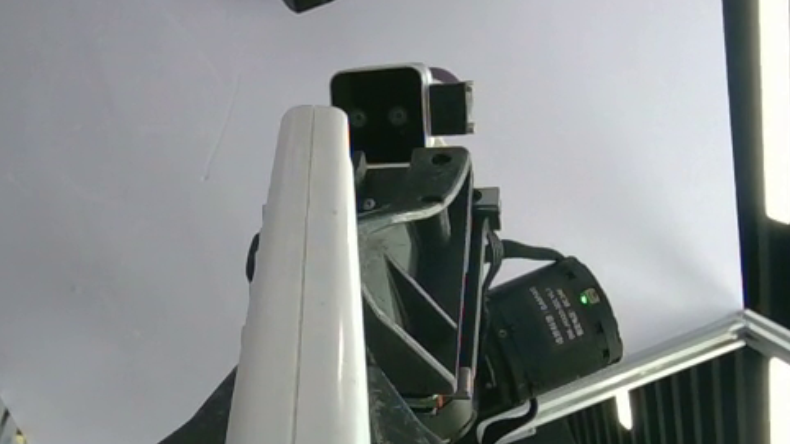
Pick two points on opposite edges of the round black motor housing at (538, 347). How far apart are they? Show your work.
Real size ≈ 5.2 cm
Opposite edges: (510, 282), (556, 387)
Size in pixels = √((556 − 510)² + (387 − 282)²) = 115 px
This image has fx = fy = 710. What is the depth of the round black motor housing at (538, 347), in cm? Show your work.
Depth = focal length × real size ÷ size in pixels = 710 × 5.2 ÷ 115 = 32.1 cm
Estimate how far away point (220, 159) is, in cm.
74.6
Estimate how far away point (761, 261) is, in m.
2.650
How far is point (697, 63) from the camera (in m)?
0.809
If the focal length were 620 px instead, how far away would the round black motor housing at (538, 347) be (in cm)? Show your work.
Depth = focal length × real size ÷ size in pixels = 620 × 5.2 ÷ 115 = 28.0 cm
